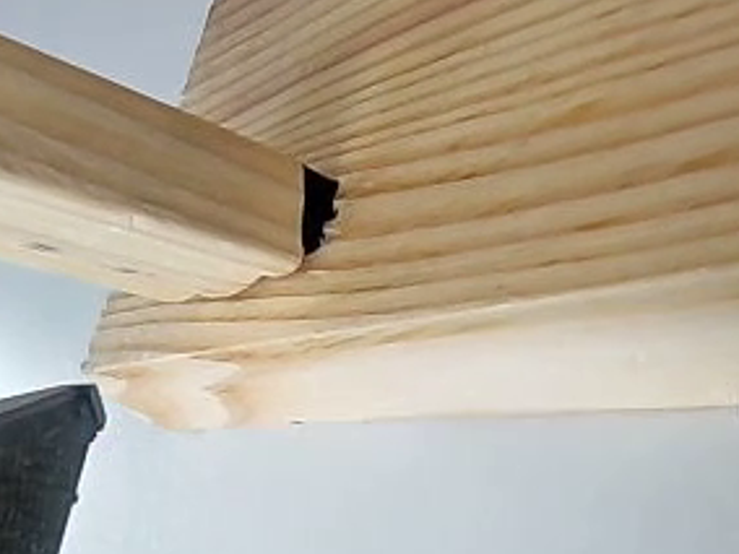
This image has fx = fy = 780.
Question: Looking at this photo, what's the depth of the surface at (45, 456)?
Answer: 3.4 inches

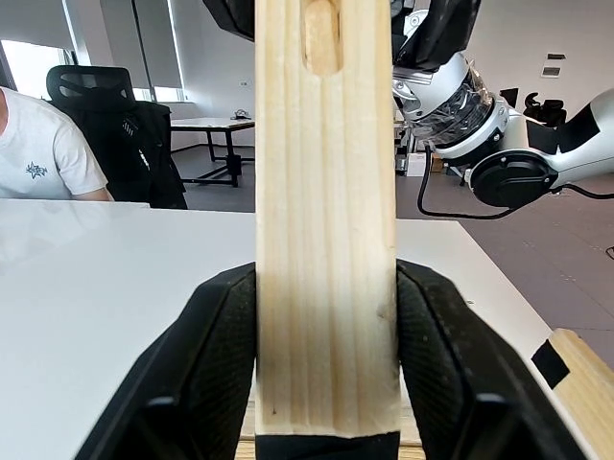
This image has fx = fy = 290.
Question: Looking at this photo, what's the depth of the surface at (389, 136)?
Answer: 3.3 inches

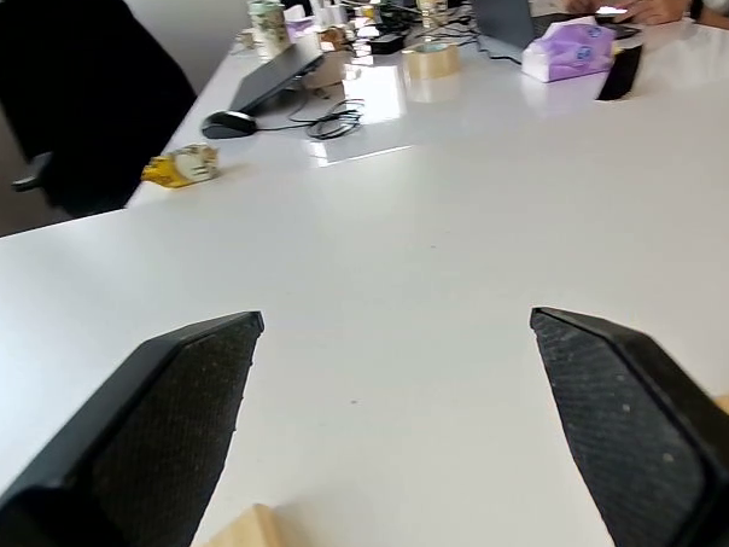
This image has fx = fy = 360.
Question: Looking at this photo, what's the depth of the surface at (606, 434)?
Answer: 2.5 inches

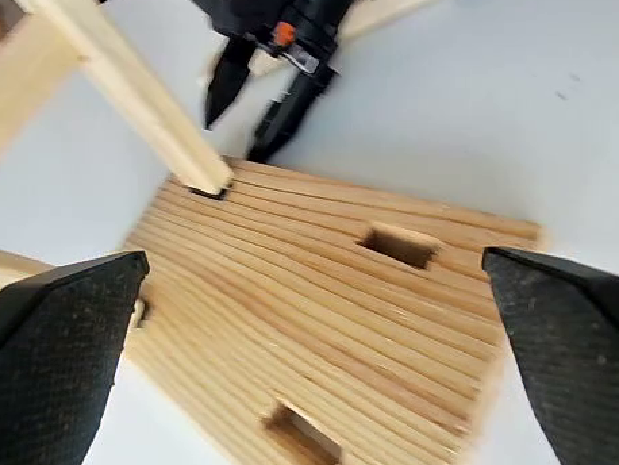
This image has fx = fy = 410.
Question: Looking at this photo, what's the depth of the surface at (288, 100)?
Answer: 10.8 inches

